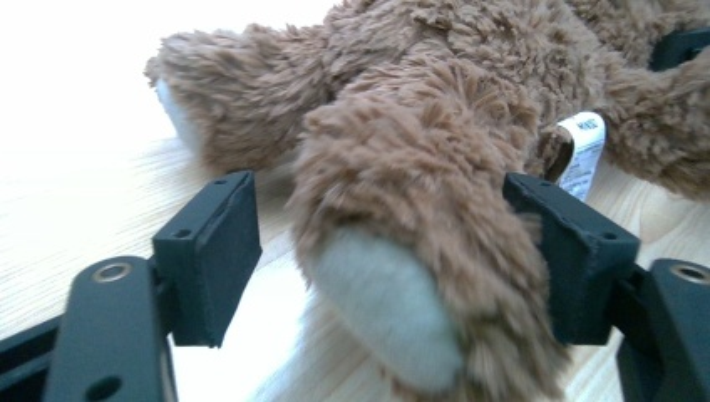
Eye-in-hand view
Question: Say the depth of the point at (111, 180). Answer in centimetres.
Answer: Approximately 19.8 cm

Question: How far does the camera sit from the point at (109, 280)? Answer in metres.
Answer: Approximately 0.067 m

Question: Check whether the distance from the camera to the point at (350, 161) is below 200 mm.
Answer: Yes

